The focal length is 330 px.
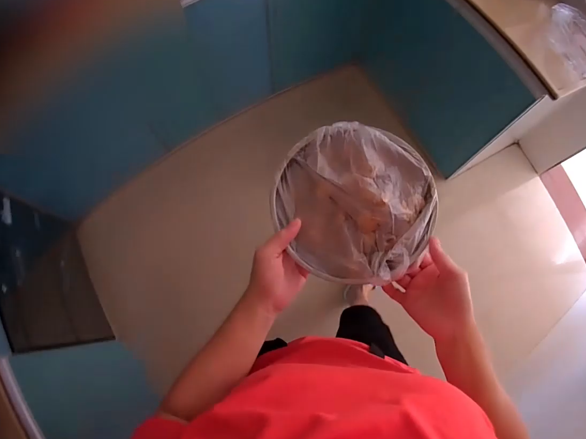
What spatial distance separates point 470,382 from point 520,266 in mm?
1450

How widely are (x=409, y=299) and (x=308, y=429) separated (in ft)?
0.805

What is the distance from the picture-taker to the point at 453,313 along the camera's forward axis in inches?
13.35

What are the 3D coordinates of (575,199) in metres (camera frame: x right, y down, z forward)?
(2.886, -0.310, 2.478)

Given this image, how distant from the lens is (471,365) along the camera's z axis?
308 millimetres

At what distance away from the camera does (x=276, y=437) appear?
0.187 m

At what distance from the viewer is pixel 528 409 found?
774 millimetres

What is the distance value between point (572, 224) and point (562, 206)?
0.468 m

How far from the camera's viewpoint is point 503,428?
0.270m

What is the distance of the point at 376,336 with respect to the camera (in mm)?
767

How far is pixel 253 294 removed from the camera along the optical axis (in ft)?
1.240

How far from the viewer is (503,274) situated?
58.22 inches

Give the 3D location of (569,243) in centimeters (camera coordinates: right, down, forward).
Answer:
(136.8, 8.3, 121.1)

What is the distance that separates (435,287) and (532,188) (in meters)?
1.493

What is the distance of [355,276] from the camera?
1.204 ft

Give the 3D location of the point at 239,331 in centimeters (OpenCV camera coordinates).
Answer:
(-6.8, 13.2, 37.7)
